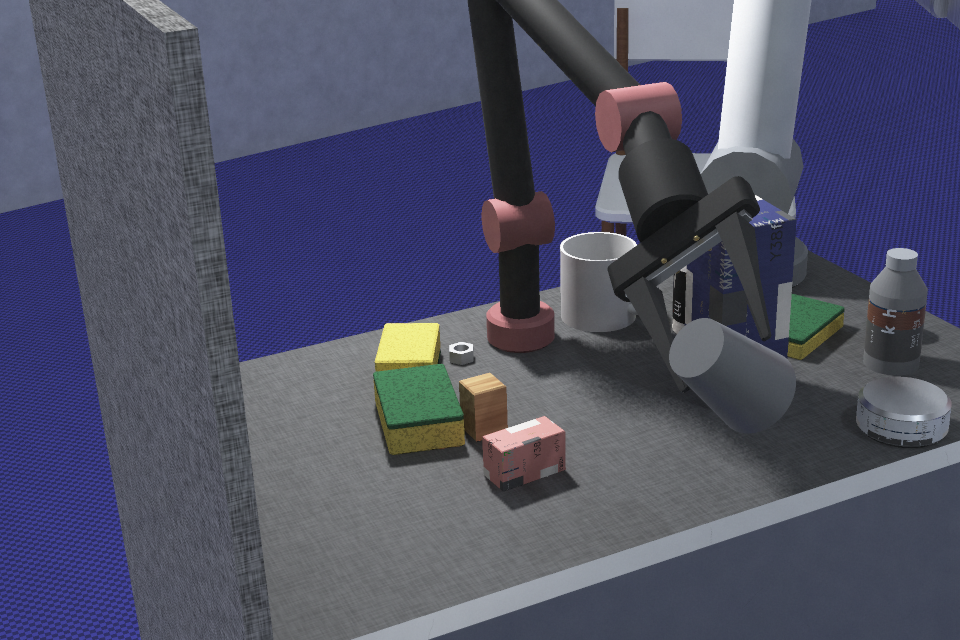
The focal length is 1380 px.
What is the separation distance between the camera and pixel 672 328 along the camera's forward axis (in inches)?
60.27

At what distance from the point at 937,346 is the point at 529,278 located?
442mm

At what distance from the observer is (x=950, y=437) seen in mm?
1299

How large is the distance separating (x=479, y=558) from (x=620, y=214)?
6.455ft

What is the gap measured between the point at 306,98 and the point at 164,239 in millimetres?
4188

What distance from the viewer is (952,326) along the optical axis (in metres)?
1.512

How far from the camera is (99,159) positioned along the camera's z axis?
43.50 inches

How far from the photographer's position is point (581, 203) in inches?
173.22

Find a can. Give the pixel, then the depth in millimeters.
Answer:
(903, 412), 1275 millimeters

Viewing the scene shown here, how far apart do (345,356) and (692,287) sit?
389 millimetres

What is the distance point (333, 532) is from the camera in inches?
46.93

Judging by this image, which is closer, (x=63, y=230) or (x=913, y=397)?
(x=913, y=397)

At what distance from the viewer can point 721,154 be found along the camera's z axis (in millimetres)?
1561

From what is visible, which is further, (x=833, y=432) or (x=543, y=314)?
(x=543, y=314)

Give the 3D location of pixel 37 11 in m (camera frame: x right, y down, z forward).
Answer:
(-0.398, -0.277, 1.238)

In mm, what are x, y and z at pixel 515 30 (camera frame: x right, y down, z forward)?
(141, -1151, 5473)

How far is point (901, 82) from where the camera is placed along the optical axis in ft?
18.077

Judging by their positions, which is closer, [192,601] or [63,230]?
[192,601]
